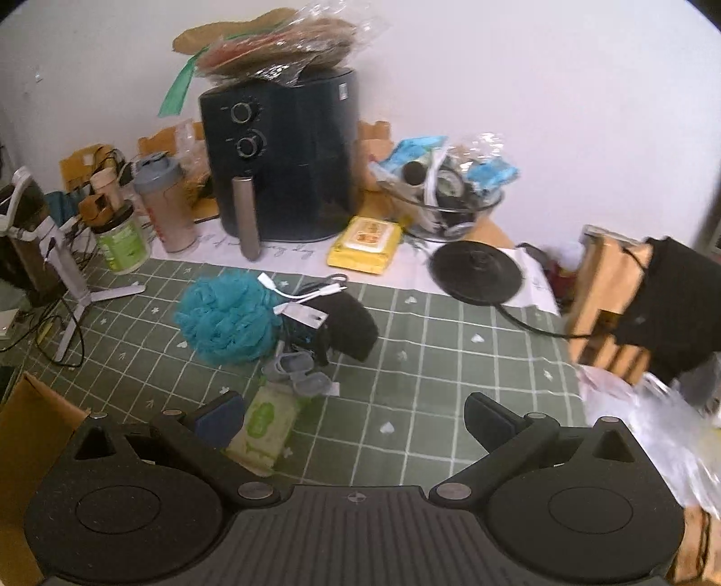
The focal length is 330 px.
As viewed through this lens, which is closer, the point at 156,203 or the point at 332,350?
the point at 332,350

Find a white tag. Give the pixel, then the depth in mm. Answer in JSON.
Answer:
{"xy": [306, 315], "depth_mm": 357}

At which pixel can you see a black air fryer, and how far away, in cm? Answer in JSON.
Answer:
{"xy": [282, 158], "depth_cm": 45.5}

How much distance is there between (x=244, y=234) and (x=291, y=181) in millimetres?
108

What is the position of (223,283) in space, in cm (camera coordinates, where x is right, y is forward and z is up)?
(-14.7, 35.5, 3.4)

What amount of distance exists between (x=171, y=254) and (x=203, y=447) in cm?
61.6

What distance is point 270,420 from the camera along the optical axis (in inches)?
12.85

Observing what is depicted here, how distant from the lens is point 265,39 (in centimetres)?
30.7

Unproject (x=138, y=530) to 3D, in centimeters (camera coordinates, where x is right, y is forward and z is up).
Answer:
(-3.6, 3.9, -3.6)

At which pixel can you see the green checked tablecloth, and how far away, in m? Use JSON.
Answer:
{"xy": [450, 361], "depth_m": 0.400}

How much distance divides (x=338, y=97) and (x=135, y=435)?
0.504 metres

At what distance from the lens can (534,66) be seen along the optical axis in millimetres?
502

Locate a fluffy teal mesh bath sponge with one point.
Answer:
(228, 318)

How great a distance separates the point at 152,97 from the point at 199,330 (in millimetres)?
947

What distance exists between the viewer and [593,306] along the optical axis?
397 millimetres

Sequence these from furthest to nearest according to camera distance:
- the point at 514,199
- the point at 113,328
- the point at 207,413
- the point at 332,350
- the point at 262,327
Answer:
the point at 514,199
the point at 113,328
the point at 332,350
the point at 262,327
the point at 207,413

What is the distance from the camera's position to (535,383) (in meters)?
0.368

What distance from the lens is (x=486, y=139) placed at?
544mm

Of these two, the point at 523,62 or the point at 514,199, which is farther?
the point at 514,199

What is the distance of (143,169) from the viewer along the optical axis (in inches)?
17.47

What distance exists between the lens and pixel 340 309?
379 mm
